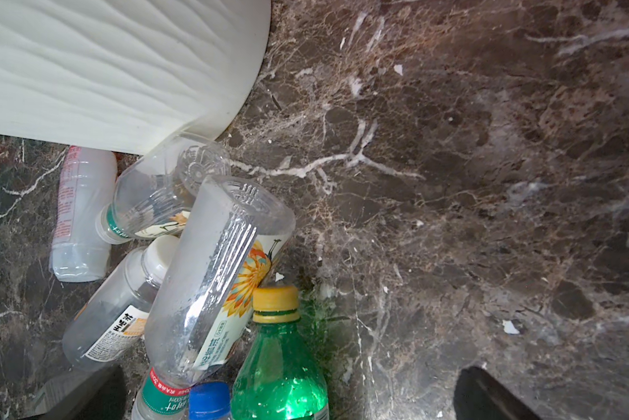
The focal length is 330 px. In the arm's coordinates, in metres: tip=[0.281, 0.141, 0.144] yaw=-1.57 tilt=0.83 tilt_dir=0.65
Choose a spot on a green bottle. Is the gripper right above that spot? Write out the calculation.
Green bottle: pixel (279, 389)
Going straight down, the gripper lands at: (410, 314)
Offset right in the image ≈ -0.064 m
Offset up in the image ≈ -0.039 m
Image right, in the arm's axes = (cos(yaw), sin(yaw)) = (cos(-1.57), sin(-1.57)) = (0.001, -1.000)
Image up, in the arm's axes = (-sin(yaw), cos(yaw)) = (1.000, 0.001)
Move = offset right × image right + offset up × image up = -0.064 × (0.001, -1.000) + (-0.039) × (1.000, 0.001) = (-0.039, 0.064) m
New position = tip + move = (0.281, 0.141) + (-0.039, 0.064) = (0.242, 0.205) m
Length of the move = √((-0.039)² + 0.064²) = 0.075 m
Lined up (within 0.02 m)? 0.075 ≥ 0.02, so no
